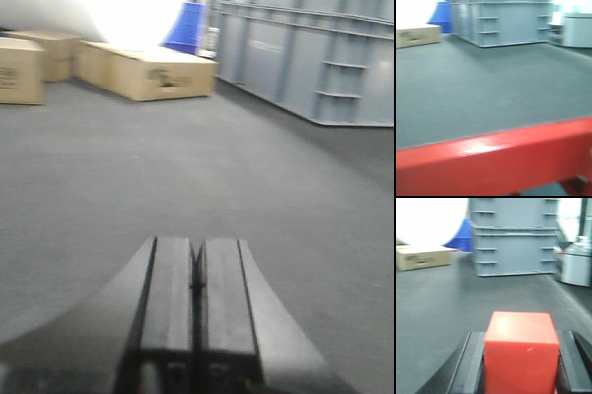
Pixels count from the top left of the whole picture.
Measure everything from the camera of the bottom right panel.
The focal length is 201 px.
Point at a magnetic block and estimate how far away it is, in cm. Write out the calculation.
Location: (521, 351)
Edges: (484, 352), (559, 352)
Size in pixels = 559 - 484 = 75 px
Physical size ≈ 3.3 cm
Depth = focal length * physical size / size in pixels = 201 * 3.3 / 75 = 8.8 cm
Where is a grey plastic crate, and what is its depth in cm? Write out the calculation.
Location: (514, 236)
Edges: (515, 229), (515, 274)
Size in pixels = 274 - 229 = 45 px
Physical size ≈ 21.4 cm
Depth = focal length * physical size / size in pixels = 201 * 21.4 / 45 = 95.6 cm
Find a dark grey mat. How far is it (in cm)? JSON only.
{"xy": [440, 300], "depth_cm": 71.9}
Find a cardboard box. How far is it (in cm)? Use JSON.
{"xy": [422, 257], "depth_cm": 104.6}
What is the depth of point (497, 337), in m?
0.088
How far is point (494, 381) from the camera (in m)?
0.091
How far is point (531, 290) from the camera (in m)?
0.836
